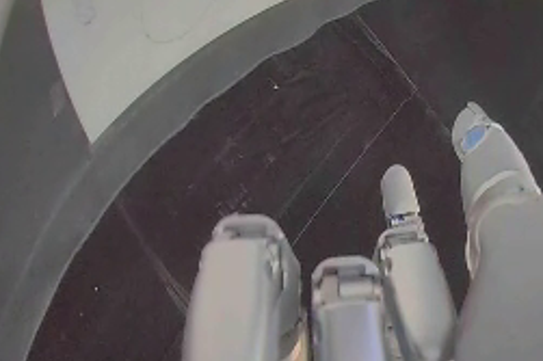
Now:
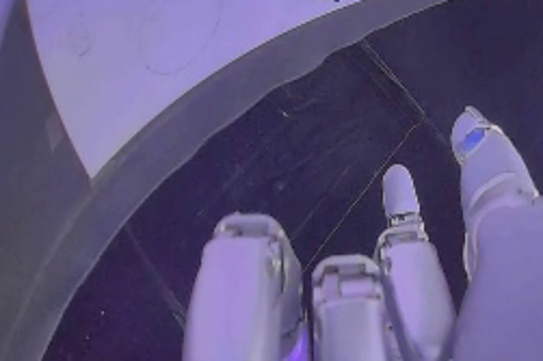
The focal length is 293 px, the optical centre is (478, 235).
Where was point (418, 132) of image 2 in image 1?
[409, 106]
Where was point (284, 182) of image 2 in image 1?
[275, 155]
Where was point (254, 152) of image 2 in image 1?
[245, 125]
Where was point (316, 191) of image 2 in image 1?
[307, 163]
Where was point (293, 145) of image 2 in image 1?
[284, 118]
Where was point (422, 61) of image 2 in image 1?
[415, 36]
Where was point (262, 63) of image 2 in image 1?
[256, 33]
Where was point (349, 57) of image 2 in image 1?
[340, 29]
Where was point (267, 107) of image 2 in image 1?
[258, 79]
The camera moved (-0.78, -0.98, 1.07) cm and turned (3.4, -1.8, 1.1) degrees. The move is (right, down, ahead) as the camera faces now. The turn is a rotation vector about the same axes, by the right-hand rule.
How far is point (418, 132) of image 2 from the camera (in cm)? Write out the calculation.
Same point in image 1: (409, 106)
Lens distortion: too large to triangulate
Depth ≈ 104.2 cm
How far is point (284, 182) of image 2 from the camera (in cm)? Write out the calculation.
Same point in image 1: (275, 155)
Lens distortion: too large to triangulate
Depth ≈ 72.1 cm
